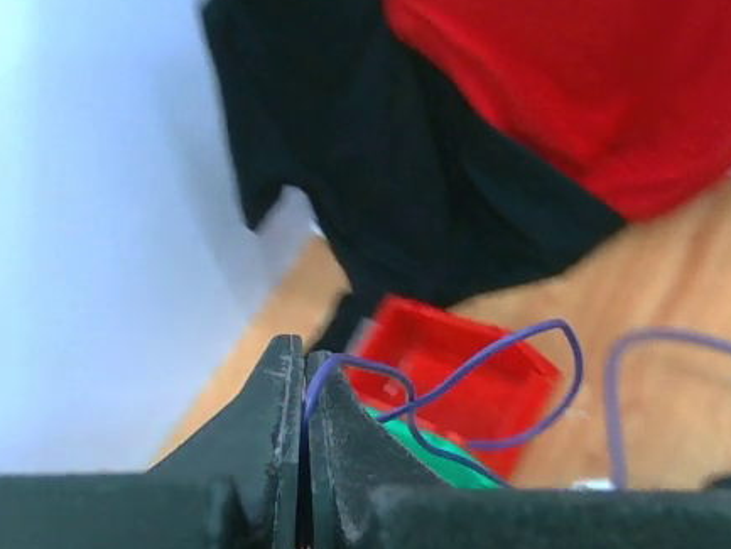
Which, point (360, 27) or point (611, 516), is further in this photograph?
point (360, 27)

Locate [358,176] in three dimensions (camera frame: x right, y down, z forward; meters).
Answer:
(-0.008, -0.100, 0.743)

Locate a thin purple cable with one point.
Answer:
[458, 375]

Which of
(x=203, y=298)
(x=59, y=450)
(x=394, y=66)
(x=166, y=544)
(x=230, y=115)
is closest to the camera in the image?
(x=166, y=544)

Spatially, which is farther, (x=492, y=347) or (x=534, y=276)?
(x=534, y=276)

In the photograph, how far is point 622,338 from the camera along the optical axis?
0.740 metres

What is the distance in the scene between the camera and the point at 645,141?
0.793 metres

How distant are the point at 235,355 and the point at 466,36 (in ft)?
1.536

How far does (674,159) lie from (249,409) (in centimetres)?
72.1

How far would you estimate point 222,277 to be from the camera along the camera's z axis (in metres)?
0.870

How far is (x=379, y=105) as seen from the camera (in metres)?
0.708

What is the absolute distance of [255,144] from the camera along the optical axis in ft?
2.226

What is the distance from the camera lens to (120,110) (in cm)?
69.9

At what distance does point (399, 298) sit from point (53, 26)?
1.380 feet

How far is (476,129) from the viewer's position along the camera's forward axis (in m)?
0.758

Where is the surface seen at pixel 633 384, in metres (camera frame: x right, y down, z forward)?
(0.252, 0.103, 0.710)

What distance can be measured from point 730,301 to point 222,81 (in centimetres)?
52.2

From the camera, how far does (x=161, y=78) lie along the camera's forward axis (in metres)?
0.729
